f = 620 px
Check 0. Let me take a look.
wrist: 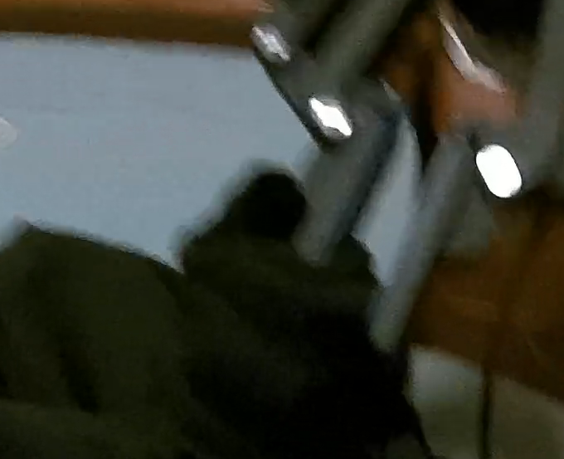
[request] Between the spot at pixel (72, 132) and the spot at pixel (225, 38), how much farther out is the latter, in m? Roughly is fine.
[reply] About 0.21m
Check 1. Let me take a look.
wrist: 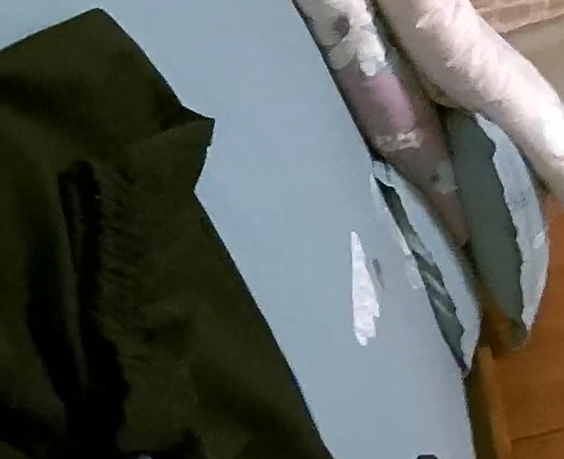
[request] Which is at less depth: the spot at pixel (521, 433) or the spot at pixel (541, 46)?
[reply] The spot at pixel (521, 433)
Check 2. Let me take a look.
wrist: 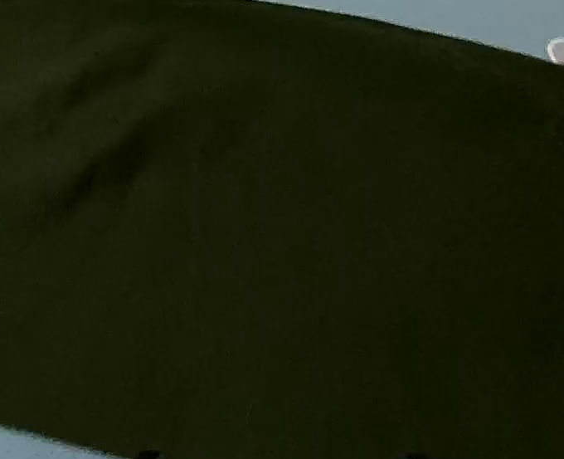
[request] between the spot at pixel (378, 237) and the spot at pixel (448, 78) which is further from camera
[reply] The spot at pixel (448, 78)
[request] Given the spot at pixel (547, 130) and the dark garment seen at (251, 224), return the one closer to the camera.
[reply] The dark garment seen at (251, 224)
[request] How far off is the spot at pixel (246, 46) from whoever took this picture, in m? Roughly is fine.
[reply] About 0.30m
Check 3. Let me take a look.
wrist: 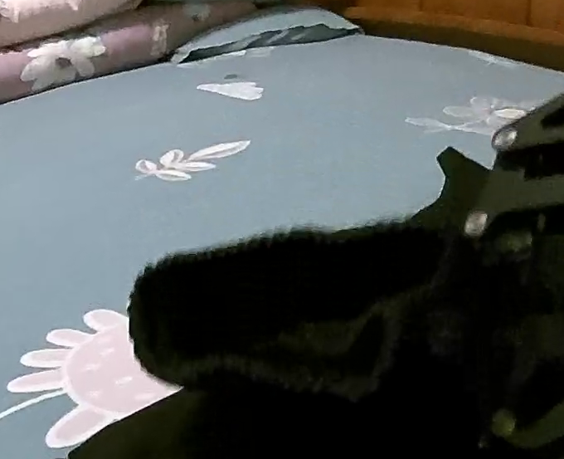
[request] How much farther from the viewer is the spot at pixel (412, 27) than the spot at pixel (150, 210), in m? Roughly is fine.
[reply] About 0.73m
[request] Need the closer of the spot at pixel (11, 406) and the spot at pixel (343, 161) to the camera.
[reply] The spot at pixel (11, 406)
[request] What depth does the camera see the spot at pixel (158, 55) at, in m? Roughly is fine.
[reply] About 1.15m
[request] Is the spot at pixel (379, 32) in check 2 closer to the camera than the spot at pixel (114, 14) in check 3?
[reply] Yep
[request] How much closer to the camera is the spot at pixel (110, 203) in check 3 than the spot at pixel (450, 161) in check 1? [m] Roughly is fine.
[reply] 0.43m
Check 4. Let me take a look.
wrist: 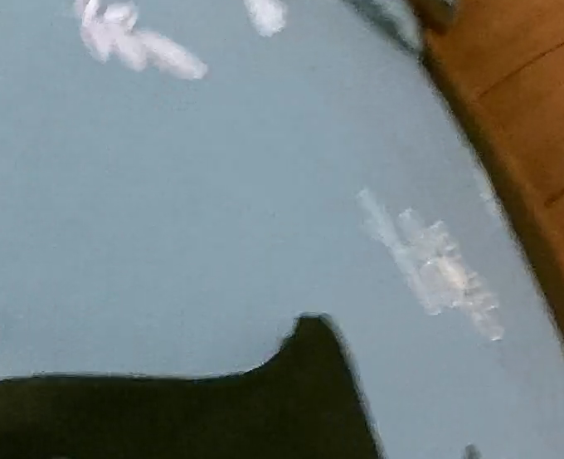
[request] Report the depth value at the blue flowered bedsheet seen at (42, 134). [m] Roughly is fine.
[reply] About 0.29m
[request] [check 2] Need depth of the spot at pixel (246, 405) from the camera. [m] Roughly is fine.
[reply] About 0.20m
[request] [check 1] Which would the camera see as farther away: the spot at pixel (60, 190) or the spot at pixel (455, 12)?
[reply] The spot at pixel (455, 12)
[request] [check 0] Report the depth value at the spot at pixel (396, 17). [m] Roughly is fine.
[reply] About 0.14m
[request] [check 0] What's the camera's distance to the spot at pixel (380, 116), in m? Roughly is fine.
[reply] About 0.16m
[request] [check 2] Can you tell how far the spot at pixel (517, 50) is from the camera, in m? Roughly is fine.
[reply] About 0.33m
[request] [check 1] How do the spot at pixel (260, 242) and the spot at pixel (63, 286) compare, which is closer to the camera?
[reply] The spot at pixel (63, 286)
